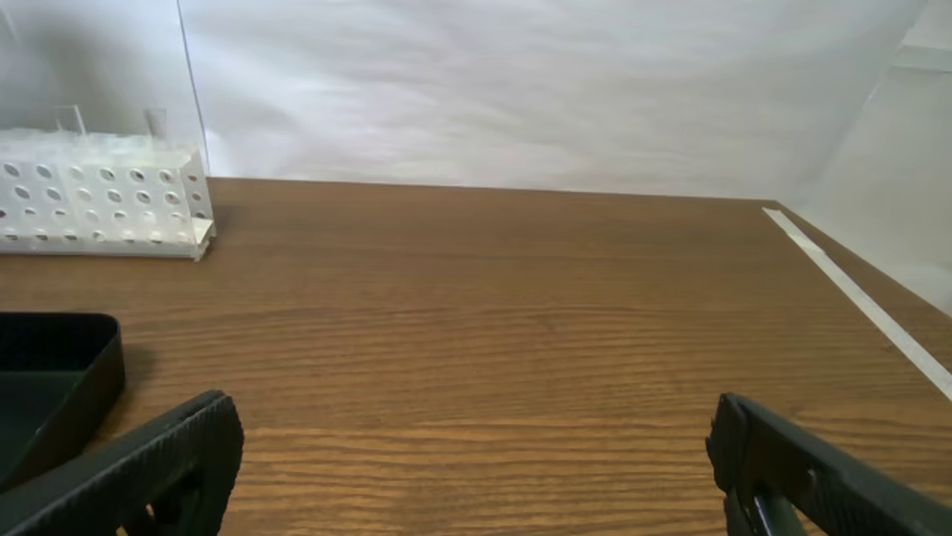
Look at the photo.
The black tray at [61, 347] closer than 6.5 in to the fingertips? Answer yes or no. No
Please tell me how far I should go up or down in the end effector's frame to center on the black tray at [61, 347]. 4.3 in down
